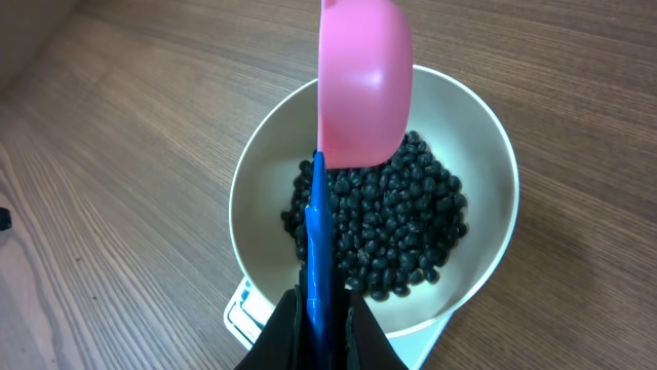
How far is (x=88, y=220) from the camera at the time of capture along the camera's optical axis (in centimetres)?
41.8

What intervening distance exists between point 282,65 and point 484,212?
29.0cm

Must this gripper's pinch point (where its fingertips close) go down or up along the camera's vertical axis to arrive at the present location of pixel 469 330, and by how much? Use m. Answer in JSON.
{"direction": "down", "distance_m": 0.068}

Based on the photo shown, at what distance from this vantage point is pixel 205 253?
33.7 cm

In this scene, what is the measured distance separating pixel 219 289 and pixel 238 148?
0.494ft

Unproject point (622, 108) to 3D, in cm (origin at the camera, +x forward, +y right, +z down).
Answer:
(25.0, 22.6, -5.8)

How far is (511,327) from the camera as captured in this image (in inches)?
8.90

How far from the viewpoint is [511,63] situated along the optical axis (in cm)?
29.4

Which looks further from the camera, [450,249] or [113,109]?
[113,109]

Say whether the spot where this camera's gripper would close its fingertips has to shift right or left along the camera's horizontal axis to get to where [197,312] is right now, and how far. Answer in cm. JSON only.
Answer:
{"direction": "left", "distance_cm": 12.1}

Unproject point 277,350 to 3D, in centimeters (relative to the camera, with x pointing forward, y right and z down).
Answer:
(6.1, -0.9, 3.1)

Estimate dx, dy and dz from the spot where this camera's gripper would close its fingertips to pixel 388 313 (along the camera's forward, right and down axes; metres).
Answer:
(0.107, 0.039, 0.044)

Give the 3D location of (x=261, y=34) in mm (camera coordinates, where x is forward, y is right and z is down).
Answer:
(429, -83, -194)

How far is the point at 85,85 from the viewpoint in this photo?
1.767 ft

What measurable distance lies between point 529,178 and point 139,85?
1.664 feet

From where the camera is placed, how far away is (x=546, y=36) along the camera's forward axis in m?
0.29

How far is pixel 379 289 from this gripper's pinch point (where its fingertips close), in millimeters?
136

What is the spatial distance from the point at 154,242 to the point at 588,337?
0.39 m

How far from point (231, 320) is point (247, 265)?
0.362 feet

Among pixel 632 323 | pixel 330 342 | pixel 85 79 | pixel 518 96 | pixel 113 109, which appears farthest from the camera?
pixel 85 79

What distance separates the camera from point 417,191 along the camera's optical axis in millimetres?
223

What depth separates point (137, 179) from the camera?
16.25 inches

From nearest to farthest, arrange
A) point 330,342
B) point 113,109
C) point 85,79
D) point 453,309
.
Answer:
point 330,342
point 453,309
point 113,109
point 85,79

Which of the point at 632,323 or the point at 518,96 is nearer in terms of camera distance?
the point at 632,323

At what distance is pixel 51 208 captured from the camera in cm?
45.3

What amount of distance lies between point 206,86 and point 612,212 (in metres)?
0.43

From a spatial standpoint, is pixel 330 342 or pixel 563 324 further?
pixel 563 324
